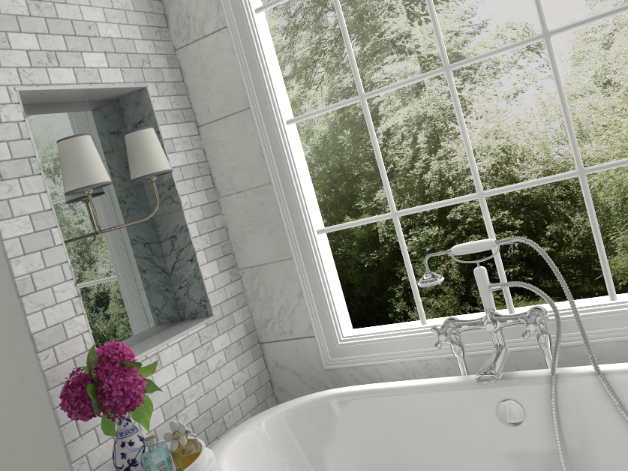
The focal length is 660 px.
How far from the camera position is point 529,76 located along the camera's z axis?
7.28 metres

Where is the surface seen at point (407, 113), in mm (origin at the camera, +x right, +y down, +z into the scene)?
(1127, -1468, 8008)

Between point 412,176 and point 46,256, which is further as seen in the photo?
point 412,176

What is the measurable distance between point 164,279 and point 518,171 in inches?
215

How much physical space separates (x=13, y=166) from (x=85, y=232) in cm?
52

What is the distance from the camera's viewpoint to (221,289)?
315cm

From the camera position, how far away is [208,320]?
3.02m

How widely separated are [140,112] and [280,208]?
78cm

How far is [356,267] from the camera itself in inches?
346

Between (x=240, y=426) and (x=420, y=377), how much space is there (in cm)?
81

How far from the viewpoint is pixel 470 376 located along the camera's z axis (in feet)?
8.49

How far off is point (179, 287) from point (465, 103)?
5416 millimetres

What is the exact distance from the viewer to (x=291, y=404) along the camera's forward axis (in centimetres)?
282

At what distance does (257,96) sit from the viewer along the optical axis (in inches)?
119

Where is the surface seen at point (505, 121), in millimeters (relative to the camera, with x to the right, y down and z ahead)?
(2142, -1284, 7501)

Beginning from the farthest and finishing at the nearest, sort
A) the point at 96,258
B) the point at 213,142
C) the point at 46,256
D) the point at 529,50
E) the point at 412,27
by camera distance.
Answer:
the point at 412,27, the point at 529,50, the point at 213,142, the point at 96,258, the point at 46,256

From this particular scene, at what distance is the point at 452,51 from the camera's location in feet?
25.0

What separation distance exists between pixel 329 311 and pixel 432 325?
48 centimetres

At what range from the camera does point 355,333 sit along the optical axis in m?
3.09

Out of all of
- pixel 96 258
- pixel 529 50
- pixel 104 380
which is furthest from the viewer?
pixel 529 50

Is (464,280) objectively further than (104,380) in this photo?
Yes

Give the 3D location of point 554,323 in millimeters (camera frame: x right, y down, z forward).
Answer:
(933, 341, 2621)

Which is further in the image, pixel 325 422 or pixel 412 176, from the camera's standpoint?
pixel 412 176
